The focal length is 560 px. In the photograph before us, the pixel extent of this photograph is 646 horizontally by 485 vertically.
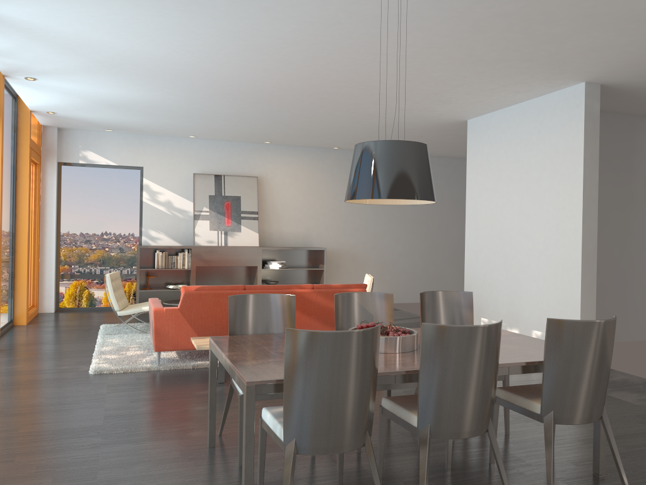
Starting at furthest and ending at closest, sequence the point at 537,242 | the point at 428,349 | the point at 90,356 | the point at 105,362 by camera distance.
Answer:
the point at 537,242, the point at 90,356, the point at 105,362, the point at 428,349

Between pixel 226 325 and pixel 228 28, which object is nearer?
pixel 228 28

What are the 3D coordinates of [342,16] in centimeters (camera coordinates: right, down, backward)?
(15, -177, -449)

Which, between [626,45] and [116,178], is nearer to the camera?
[626,45]

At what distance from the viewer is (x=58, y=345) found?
6.80 metres

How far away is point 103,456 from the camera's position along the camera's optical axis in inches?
136

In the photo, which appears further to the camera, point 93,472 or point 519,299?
point 519,299

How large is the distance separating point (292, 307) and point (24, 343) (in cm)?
457

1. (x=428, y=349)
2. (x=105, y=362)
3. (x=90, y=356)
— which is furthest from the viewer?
(x=90, y=356)

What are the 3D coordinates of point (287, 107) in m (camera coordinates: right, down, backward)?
(-0.48, -1.79, -7.72)

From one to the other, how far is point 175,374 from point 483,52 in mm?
4283

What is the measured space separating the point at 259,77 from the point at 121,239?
5.12m

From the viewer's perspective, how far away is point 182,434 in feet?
12.7

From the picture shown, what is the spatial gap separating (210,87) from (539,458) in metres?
5.28

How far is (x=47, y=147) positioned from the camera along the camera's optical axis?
9.45 metres

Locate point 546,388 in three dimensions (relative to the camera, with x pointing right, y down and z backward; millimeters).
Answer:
(1215, 820, -3040)

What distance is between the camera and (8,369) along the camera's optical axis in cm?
555

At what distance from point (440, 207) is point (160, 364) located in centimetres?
791

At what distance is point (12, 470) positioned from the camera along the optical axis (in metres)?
3.22

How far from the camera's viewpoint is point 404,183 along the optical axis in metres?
3.20

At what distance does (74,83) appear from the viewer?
6.65 meters

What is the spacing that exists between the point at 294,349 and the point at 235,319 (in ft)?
4.62

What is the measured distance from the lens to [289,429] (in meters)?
2.55
